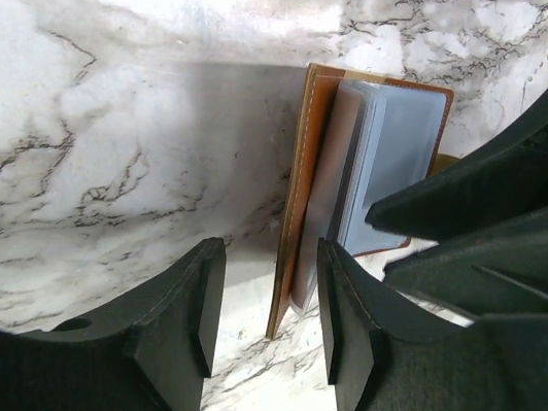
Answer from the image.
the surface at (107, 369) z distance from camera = 0.07 metres
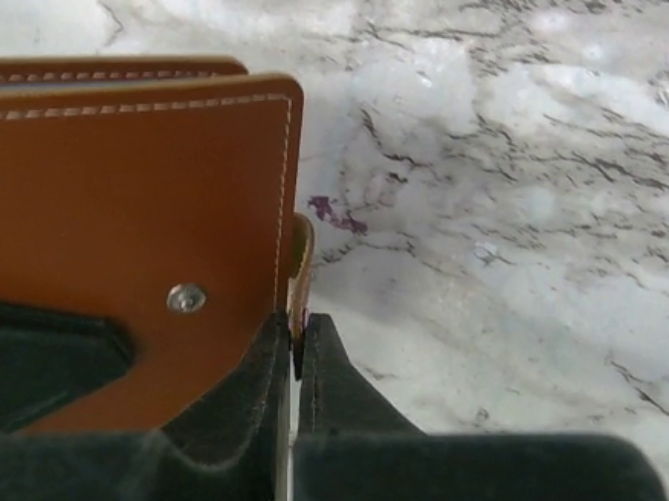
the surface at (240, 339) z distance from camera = 0.15 metres
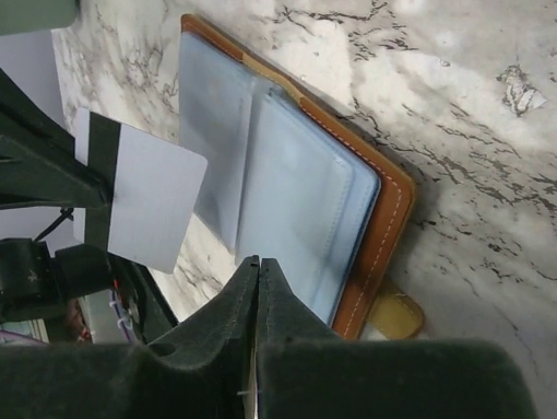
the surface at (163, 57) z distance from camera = 0.26 metres
